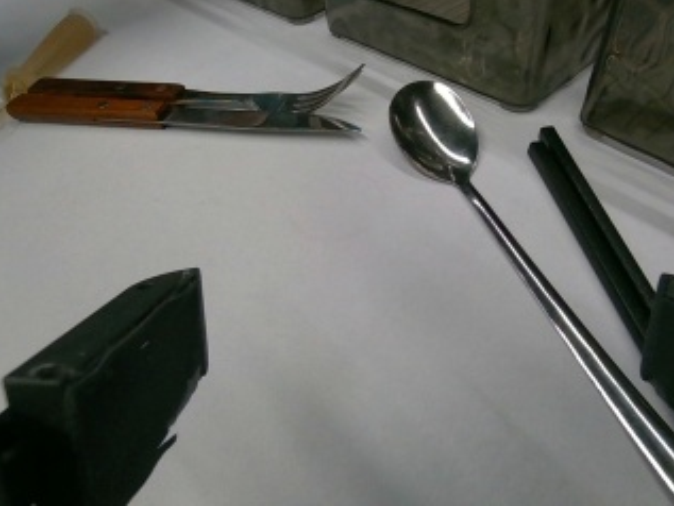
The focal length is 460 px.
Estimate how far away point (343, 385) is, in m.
0.139
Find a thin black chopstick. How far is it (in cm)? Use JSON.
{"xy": [628, 288], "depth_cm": 14.5}
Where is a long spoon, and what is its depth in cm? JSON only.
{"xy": [430, 120], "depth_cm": 19.5}
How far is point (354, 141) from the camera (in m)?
0.215
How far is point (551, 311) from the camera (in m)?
0.146
